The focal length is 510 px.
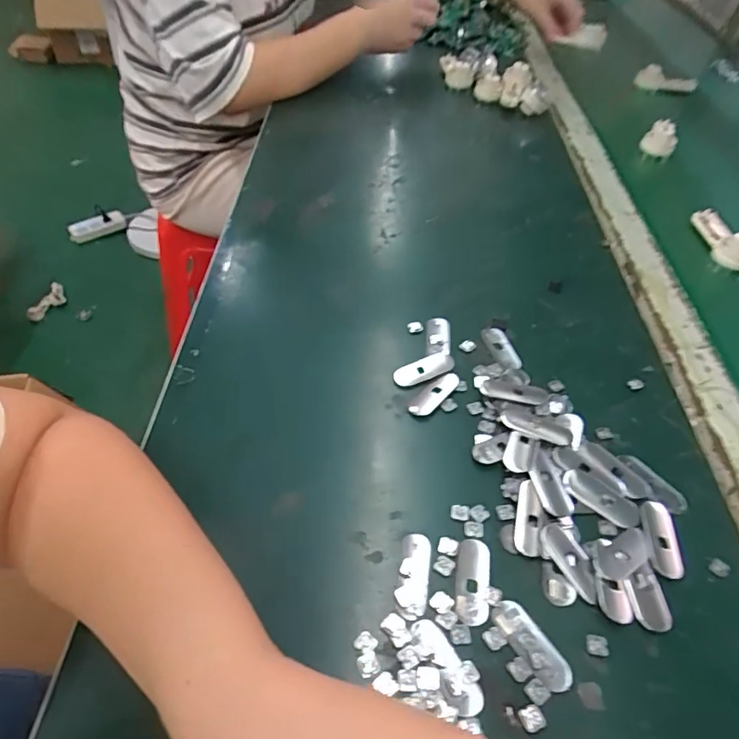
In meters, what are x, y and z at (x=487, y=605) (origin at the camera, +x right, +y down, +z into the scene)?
(0.068, 0.137, 0.294)

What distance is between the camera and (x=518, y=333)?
0.452 metres

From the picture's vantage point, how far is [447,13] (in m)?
0.894

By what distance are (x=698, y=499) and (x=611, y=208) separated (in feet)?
1.154

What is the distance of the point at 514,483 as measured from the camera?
0.342 m

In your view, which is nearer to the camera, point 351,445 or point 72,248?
point 351,445

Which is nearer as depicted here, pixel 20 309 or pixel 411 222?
pixel 411 222

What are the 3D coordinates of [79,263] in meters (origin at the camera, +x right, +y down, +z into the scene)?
(-0.852, -0.309, 1.502)

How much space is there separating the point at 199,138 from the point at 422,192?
44.1 centimetres

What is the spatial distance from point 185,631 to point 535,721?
19.0cm

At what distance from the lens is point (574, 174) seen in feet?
2.125

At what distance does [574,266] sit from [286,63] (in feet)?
1.819

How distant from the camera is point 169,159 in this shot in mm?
856

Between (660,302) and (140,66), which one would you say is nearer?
(660,302)

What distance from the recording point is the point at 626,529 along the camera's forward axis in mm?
330

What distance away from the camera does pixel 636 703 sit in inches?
10.50

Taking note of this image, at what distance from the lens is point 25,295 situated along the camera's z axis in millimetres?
1453

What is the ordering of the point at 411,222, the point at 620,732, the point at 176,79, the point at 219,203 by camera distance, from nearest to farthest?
the point at 620,732, the point at 411,222, the point at 176,79, the point at 219,203

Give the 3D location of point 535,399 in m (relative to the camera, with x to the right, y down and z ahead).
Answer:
(0.126, 0.023, 0.394)

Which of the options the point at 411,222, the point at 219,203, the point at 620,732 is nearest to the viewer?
the point at 620,732

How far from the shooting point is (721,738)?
0.257m

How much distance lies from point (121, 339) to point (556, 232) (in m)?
1.210

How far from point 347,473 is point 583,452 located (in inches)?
6.53
